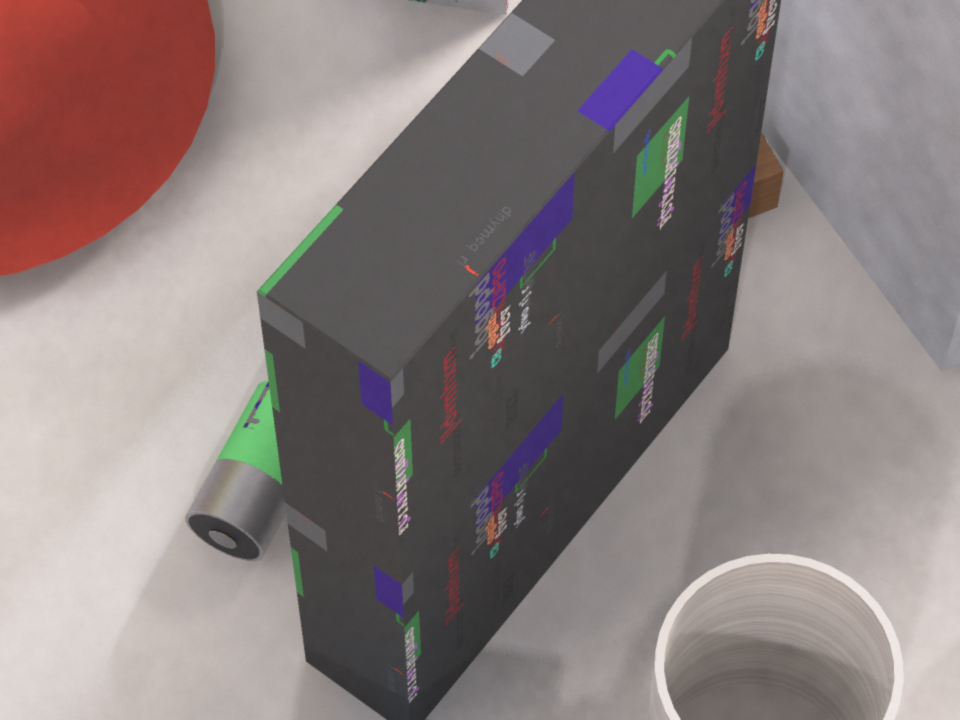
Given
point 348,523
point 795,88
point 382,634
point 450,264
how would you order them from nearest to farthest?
point 450,264, point 348,523, point 382,634, point 795,88

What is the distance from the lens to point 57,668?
1129 mm

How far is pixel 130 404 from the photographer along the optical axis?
3.874ft

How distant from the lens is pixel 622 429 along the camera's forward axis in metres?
1.12

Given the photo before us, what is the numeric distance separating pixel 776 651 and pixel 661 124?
0.769 feet

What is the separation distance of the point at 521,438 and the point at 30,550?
0.23m

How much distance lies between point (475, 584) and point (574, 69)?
0.23m

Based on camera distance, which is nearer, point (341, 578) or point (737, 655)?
point (341, 578)

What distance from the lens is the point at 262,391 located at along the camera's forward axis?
3.775 feet

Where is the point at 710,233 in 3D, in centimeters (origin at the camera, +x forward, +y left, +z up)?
(107.0, -8.1, 4.5)

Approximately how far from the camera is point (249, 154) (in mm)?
1235

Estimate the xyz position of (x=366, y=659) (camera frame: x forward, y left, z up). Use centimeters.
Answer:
(107.9, 4.0, -10.6)

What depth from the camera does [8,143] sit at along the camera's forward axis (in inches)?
48.52

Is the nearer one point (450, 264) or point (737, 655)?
point (450, 264)

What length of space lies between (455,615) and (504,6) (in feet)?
1.00

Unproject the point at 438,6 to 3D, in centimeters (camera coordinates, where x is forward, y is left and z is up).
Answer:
(126.9, 1.7, 14.8)

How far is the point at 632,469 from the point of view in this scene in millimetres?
1168

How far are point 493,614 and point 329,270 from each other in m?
0.27

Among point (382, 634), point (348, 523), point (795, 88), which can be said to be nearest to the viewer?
point (348, 523)

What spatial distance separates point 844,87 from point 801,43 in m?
0.03

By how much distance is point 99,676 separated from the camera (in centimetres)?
112.7

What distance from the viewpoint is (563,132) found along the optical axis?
906 mm
